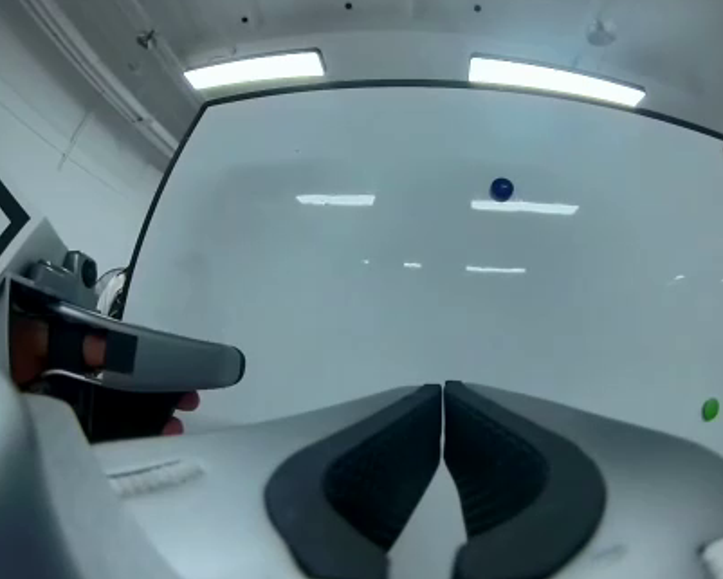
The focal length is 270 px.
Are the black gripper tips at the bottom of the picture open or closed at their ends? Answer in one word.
Closed
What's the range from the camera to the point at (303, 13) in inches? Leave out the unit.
69.7
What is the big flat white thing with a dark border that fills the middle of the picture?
A whiteboard
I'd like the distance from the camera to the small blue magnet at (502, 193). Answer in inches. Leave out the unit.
11.9
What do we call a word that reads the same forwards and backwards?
A word that reads the same in both directions is called a palindrome.
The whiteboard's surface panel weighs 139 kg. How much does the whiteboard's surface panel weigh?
139 kg
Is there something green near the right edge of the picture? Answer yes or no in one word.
Yes
